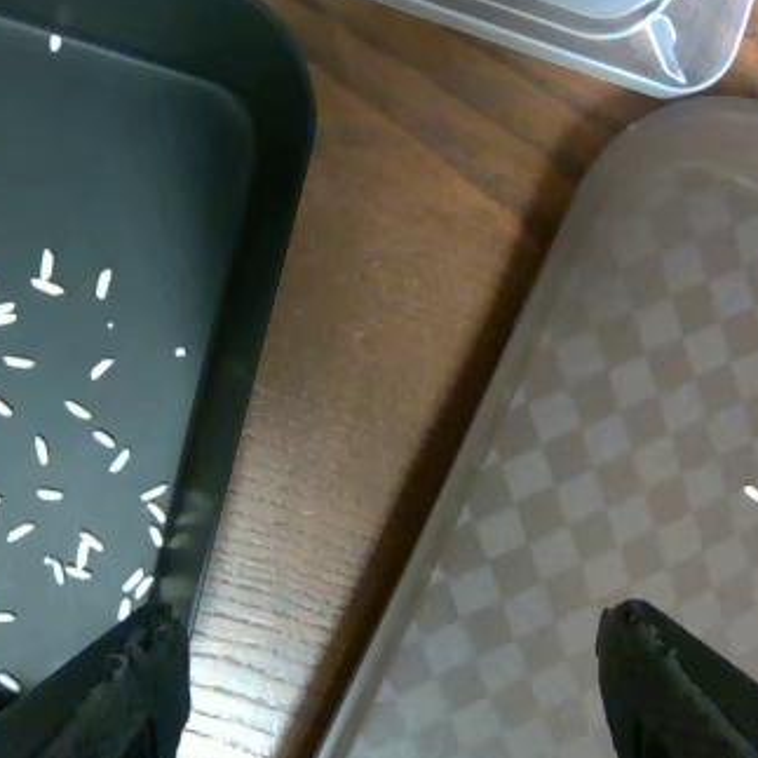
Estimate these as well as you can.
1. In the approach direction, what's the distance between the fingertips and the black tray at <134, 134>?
Roughly 114 mm ahead of the tips.
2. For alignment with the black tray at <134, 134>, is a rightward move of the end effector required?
no
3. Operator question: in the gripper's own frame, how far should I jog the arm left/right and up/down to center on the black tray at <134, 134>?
Move the gripper 59 mm to the left and 43 mm up.
